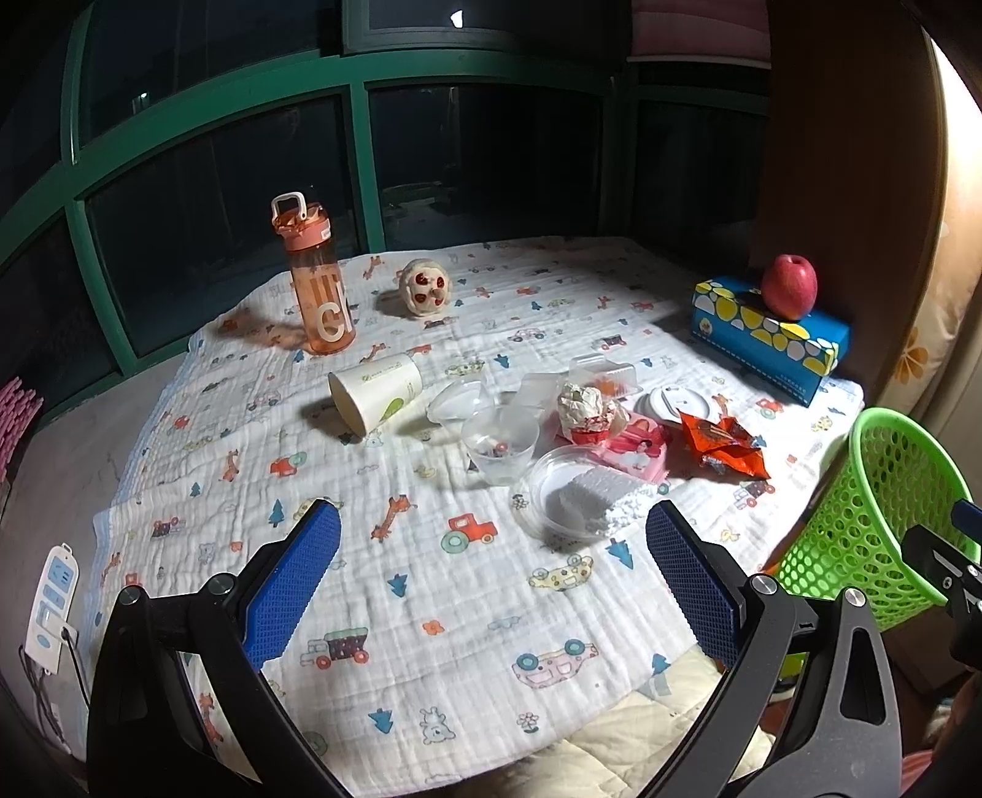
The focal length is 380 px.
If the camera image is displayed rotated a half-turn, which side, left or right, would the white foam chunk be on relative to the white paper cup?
left
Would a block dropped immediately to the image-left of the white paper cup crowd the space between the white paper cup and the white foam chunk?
no
